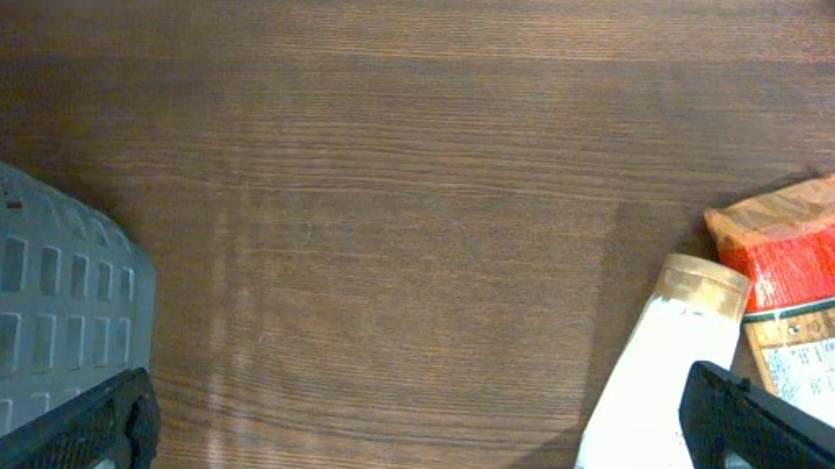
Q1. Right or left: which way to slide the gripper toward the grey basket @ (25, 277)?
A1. left

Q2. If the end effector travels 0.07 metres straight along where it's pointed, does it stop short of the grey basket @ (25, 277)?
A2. yes

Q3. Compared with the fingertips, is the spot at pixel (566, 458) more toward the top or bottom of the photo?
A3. bottom

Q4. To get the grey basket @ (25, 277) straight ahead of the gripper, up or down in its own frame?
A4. down

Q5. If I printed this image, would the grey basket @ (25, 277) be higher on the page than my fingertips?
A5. yes

